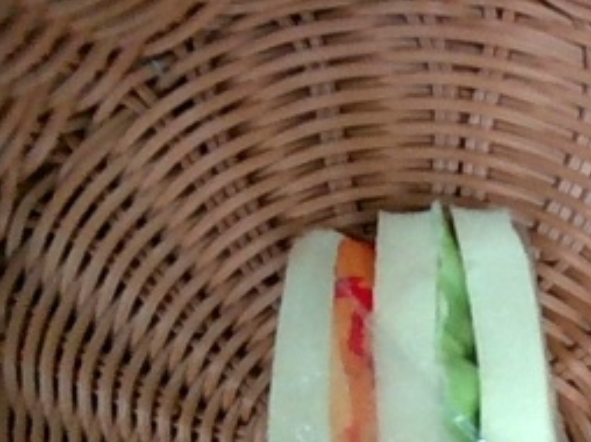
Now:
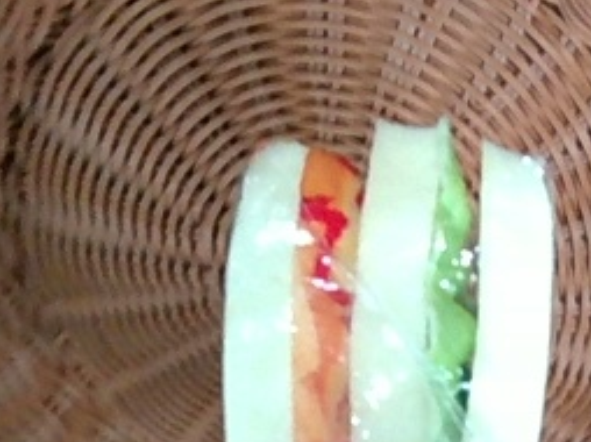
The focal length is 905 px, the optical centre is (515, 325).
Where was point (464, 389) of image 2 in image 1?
out of view
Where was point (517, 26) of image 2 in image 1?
out of view
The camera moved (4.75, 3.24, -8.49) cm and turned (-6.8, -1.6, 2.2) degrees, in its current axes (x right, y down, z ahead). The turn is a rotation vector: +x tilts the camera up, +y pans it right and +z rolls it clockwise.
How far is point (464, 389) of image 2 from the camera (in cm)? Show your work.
Match in image 1: out of view, so can't triangulate
Depth ≈ 13.4 cm
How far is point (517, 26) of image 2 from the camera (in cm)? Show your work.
Match in image 1: out of view, so can't triangulate
Depth ≈ 26.0 cm
